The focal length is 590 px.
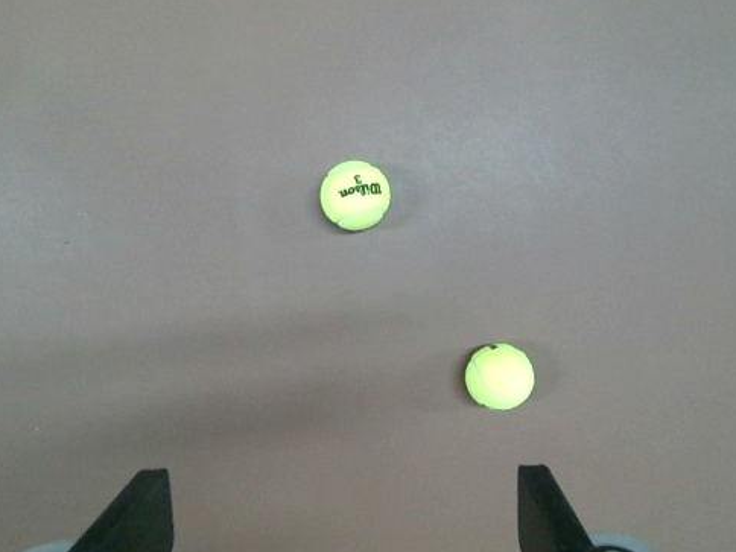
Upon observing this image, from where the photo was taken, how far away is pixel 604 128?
605mm

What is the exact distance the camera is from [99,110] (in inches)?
24.12

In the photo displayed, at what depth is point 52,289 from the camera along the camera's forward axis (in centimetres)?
63.0

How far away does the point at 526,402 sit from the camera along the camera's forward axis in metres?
0.635

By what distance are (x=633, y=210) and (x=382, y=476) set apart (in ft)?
1.289

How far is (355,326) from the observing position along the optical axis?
0.629 meters

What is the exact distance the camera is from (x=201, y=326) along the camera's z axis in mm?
631

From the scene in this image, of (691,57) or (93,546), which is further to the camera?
(691,57)

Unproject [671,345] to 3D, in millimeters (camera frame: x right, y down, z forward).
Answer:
(328, 76, 626)

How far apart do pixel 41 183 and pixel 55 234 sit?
56mm

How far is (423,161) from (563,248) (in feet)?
0.572

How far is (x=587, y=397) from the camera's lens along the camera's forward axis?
0.633 metres

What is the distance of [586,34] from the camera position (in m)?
0.597

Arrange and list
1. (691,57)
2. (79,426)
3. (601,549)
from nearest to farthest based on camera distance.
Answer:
(601,549), (691,57), (79,426)

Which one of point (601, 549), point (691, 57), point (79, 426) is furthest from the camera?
point (79, 426)

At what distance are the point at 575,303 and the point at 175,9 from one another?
51.9 centimetres

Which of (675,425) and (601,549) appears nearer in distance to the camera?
(601,549)

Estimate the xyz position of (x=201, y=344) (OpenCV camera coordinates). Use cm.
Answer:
(-17.7, 7.3, 63.3)

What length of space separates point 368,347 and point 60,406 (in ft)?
1.112

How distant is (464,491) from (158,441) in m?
0.337

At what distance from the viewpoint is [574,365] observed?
0.630 meters

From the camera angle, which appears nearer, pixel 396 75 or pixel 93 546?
pixel 93 546

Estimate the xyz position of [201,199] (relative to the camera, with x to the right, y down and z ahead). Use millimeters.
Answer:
(-174, -80, 619)
